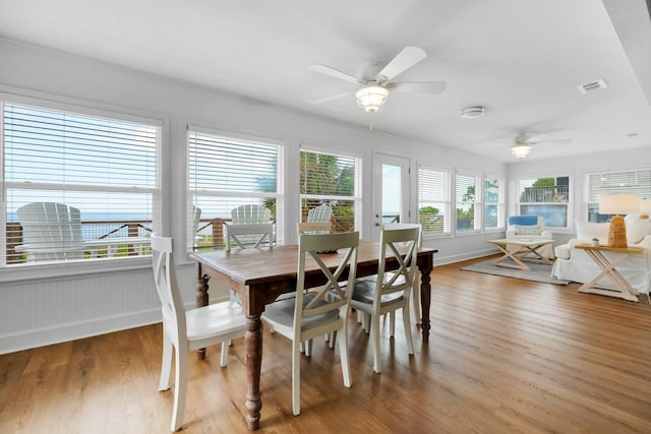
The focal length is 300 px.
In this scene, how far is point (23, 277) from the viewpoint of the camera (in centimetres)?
243

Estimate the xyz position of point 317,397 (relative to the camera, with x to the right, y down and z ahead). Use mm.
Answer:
(-45, 1070, 1781)

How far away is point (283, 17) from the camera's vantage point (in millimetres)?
2051

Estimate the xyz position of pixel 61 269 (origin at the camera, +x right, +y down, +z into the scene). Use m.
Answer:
(-2.25, 0.45, 2.57)

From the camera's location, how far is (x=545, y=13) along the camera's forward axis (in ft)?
6.40

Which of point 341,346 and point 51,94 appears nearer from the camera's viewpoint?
point 341,346

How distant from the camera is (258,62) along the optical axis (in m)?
2.68

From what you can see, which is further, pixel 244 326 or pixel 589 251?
pixel 589 251

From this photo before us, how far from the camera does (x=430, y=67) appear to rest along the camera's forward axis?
2695 mm

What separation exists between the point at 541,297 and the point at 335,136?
11.2 feet

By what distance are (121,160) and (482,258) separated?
6802 mm

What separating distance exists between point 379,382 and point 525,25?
261cm

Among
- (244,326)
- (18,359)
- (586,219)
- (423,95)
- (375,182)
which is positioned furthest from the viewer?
(586,219)

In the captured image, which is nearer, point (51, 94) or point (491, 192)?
point (51, 94)

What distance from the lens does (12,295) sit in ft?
7.89

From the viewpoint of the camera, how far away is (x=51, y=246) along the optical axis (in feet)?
8.34

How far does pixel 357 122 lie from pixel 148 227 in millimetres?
3076

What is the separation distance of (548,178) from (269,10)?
787 centimetres

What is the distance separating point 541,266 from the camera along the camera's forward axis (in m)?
5.61

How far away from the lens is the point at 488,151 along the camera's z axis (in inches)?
257

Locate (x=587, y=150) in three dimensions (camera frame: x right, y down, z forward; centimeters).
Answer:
(557, -141, 641)

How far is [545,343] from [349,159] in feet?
10.6

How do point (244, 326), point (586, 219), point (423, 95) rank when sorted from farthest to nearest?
1. point (586, 219)
2. point (423, 95)
3. point (244, 326)
